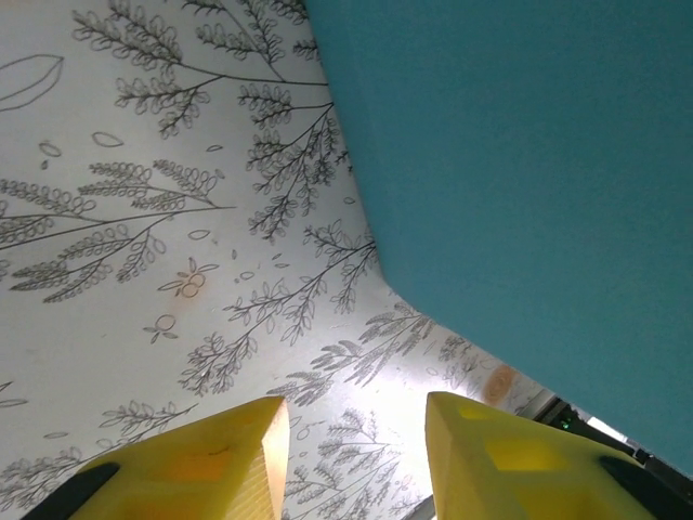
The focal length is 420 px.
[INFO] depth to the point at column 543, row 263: 10 cm
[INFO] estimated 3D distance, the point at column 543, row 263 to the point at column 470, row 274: 3 cm
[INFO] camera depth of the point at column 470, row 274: 13 cm
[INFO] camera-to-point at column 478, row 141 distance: 10 cm
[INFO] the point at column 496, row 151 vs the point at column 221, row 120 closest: the point at column 496, row 151
